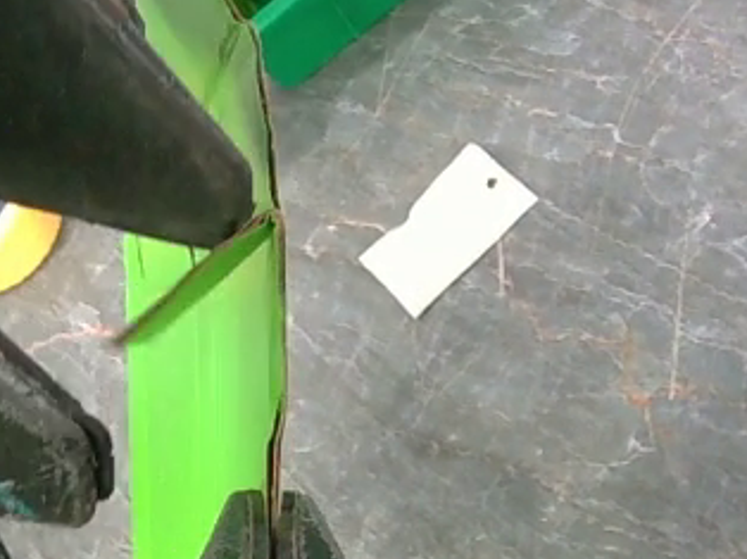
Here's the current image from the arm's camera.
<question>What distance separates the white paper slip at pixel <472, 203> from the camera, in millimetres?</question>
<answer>Along the camera's viewing axis, the white paper slip at pixel <472, 203> is 443 mm out.</answer>
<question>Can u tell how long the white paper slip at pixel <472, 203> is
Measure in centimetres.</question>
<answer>The estimated length of the white paper slip at pixel <472, 203> is 7.7 cm.</answer>
